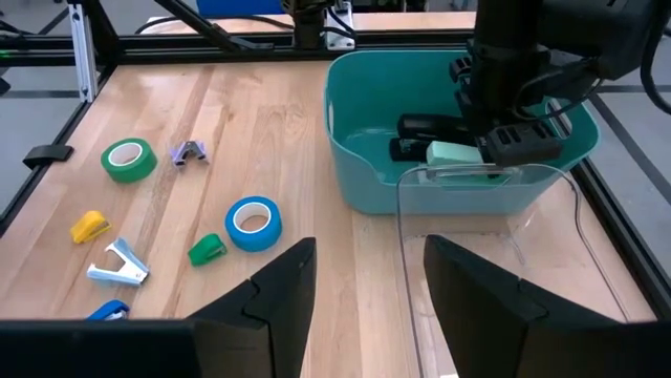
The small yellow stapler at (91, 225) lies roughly 40.5 centimetres from the fingertips.
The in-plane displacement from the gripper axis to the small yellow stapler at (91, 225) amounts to 29.4 centimetres to the left and 11.7 centimetres down.
